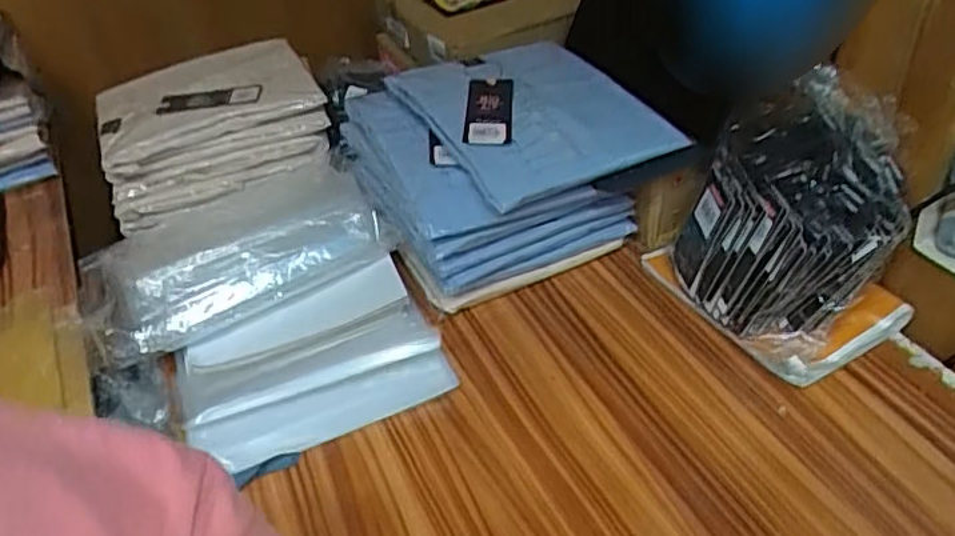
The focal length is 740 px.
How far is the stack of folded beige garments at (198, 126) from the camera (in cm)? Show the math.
Edge pixels: (102, 168), (317, 83)
Real span: about 28.5 cm
Span in the image = sqrt((317 - 102)^2 + (168 - 83)^2) = 231 px
Depth = focal length * real span / span in the image = 740 * 28.5 / 231 = 91.3 cm
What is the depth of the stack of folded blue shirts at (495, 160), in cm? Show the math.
Edge pixels: (399, 249), (692, 142)
Real span: about 33.1 cm
Span in the image = sqrt((692 - 399)^2 + (249 - 142)^2) = 312 px
Depth = focal length * real span / span in the image = 740 * 33.1 / 312 = 78.5 cm
